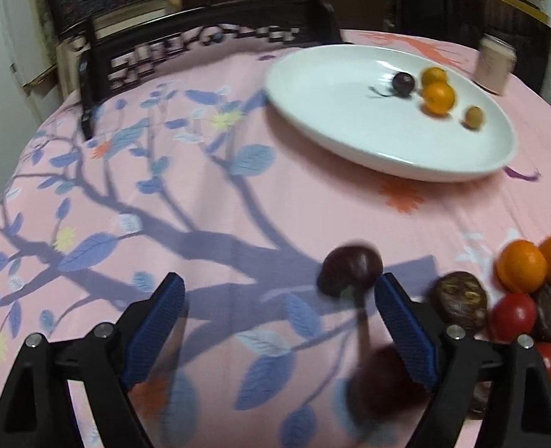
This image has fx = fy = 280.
true distance point (481, 302) to point (395, 47): 46.7 centimetres
camera range to point (281, 237): 16.2 centimetres
point-to-point distance point (281, 237)–point (228, 227): 3.3 centimetres
point (416, 218) distance from lens: 16.8 centimetres
direct distance point (223, 14)–point (416, 218): 34.1 centimetres
